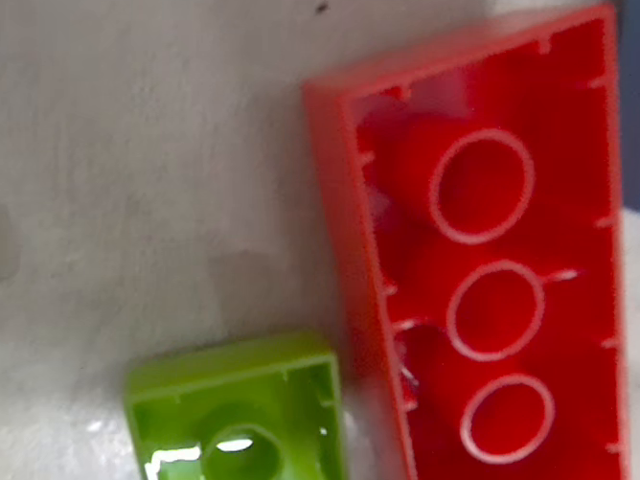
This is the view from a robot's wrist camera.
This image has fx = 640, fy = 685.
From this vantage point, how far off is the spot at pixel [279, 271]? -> 104 mm
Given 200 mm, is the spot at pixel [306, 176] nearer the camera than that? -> yep
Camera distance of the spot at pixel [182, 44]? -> 91 mm
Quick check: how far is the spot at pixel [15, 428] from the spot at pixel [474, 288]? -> 75 mm
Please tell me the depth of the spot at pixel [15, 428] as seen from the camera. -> 99 mm
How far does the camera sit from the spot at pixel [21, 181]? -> 89 mm
